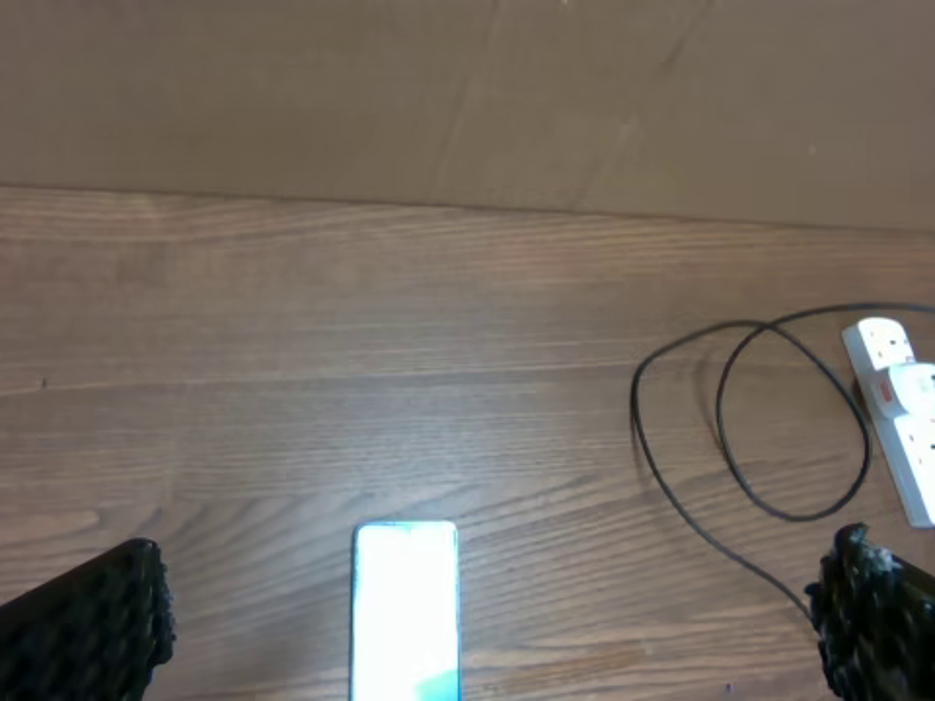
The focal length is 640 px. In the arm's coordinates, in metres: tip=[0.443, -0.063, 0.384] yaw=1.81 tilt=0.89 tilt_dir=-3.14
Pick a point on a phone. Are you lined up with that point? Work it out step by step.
Phone: pixel (406, 565)
Spot straight below the gripper: (314, 606)
Error right in the picture ~ 0.061 m
Error up in the picture ~ 0.029 m
Picture right, in the arm's axes = (cos(yaw), sin(yaw)) = (cos(1.81), sin(1.81)) = (-0.237, 0.972)
Picture up, in the arm's axes = (-sin(yaw), cos(yaw)) = (-0.972, -0.237)
Move = error right * picture right + error up * picture up = 0.061 * (-0.237, 0.972) + 0.029 * (-0.972, -0.237) = (-0.043, 0.052) m
New position = tip + move = (0.443, -0.063) + (-0.043, 0.052) = (0.400, -0.011) m
Length of the move = sqrt((-0.043)**2 + 0.052**2) = 0.067 m
Lined up (within 0.02 m)? 0.067 >= 0.02, so no
